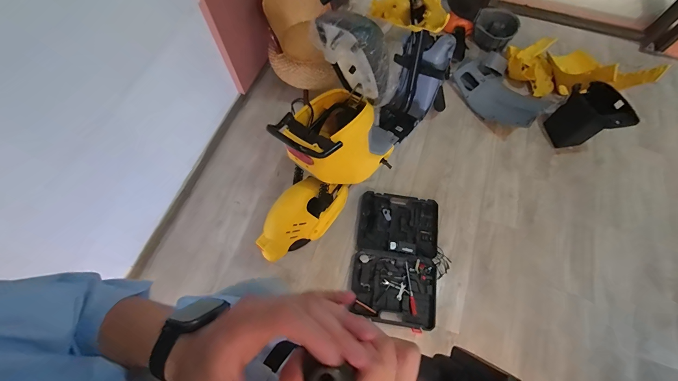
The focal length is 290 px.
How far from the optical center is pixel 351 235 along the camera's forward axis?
1.590 meters

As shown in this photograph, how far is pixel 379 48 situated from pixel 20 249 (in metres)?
1.408

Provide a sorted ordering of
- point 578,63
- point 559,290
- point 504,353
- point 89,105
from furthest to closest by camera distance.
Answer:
point 578,63, point 559,290, point 504,353, point 89,105

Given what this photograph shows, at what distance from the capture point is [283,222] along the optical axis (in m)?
1.263

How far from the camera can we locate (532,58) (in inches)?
73.70

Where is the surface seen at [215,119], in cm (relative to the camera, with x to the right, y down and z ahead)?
(-66.6, -38.2, 157.0)

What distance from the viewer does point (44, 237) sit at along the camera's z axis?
1.063 m

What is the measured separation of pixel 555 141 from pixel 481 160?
417 millimetres

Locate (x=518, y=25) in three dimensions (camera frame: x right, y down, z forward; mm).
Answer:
(1191, -1094, 1940)

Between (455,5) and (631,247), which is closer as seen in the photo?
(631,247)

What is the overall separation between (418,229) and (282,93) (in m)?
1.202

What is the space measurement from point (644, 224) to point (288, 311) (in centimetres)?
208.7

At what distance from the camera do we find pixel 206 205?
1.581 meters

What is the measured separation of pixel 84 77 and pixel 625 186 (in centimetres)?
246.1

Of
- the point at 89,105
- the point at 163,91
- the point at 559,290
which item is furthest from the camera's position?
the point at 559,290

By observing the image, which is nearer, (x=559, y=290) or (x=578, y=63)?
(x=559, y=290)

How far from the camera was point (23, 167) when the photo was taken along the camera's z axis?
3.067 feet

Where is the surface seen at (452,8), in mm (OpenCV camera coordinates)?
(742, -1196, 1914)

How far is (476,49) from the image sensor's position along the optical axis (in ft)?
6.636

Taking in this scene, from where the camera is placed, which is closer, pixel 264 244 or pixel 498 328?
pixel 264 244

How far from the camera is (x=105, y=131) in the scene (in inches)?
42.97

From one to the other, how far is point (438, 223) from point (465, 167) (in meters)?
0.409

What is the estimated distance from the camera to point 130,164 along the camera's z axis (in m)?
1.241
